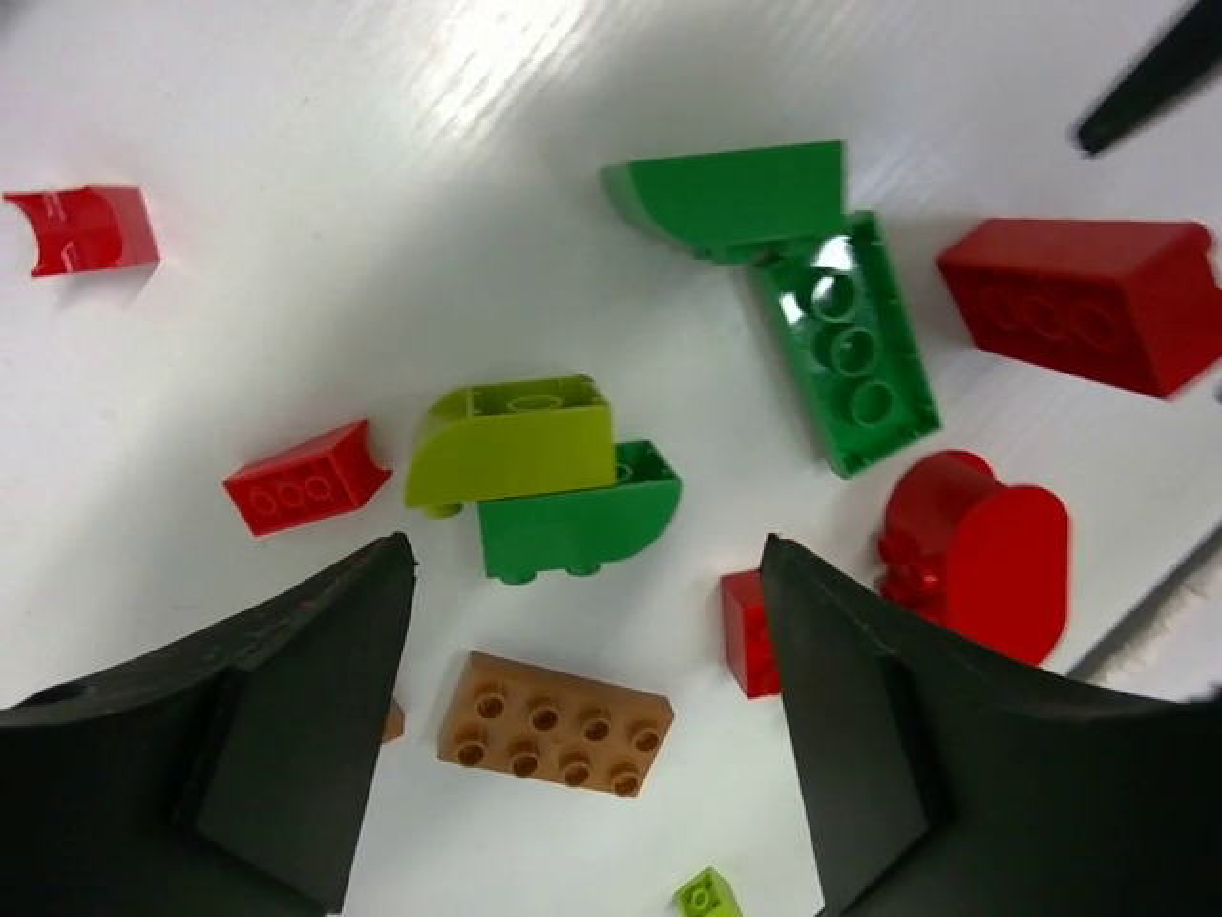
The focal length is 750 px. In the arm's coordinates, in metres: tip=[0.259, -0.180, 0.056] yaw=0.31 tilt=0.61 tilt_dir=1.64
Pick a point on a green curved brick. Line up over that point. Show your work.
Green curved brick: at (499, 440)
Where the gripper would land: (570, 511)
Offset right in the picture ≈ -0.015 m
Offset up in the picture ≈ 0.018 m
Picture right, in the arm's axes = (cos(yaw), sin(yaw)) = (cos(0.31), sin(0.31)) = (0.952, 0.305)
Picture up, in the arm's axes = (-sin(yaw), cos(yaw)) = (-0.305, 0.952)
Move = offset right · picture right + offset up · picture up = -0.015 · (0.952, 0.305) + 0.018 · (-0.305, 0.952) = (-0.020, 0.013) m
Target = tip + move = (0.259, -0.180) + (-0.020, 0.013) = (0.239, -0.167) m
Length of the move = √((-0.020)² + 0.013²) = 0.024 m
Already lined up (within 0.02 m)? 0.024 ≥ 0.02, so no
